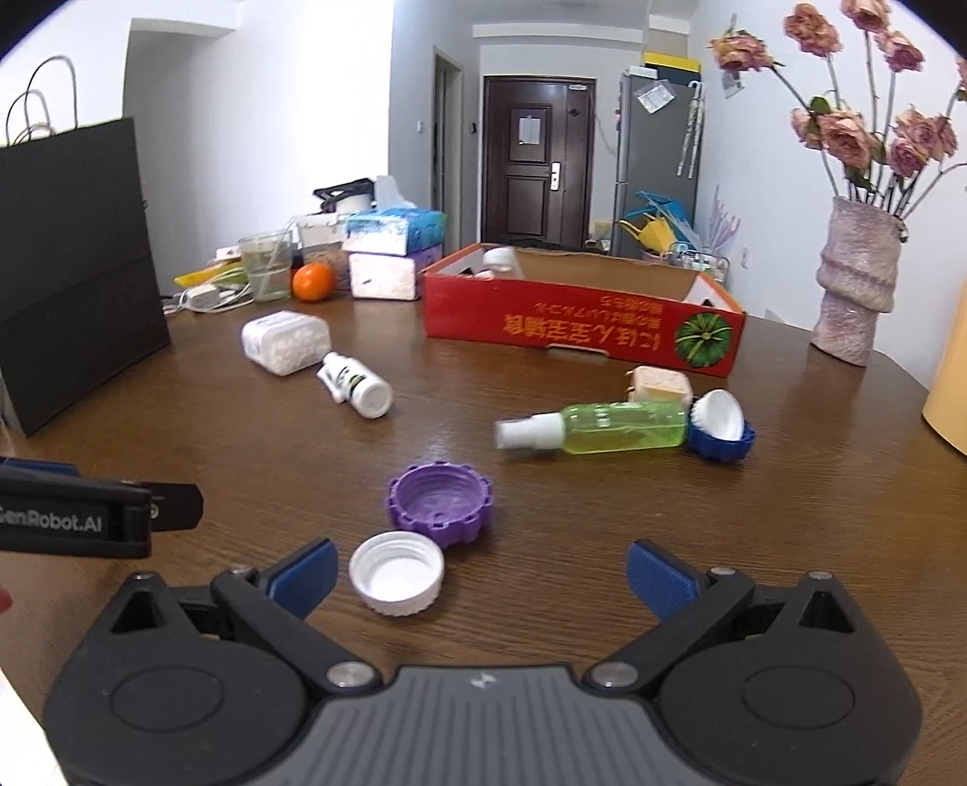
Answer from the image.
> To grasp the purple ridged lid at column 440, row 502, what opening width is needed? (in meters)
Approximately 0.055 m.
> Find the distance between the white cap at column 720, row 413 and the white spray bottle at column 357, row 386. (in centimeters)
It comes to 25.9 cm.
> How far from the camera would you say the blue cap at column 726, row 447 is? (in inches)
Depth: 10.7 in.
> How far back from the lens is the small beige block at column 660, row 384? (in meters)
The small beige block at column 660, row 384 sits about 0.314 m away.
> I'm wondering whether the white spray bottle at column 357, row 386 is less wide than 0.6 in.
no
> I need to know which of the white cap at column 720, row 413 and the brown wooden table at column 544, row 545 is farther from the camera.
The white cap is the farther one.
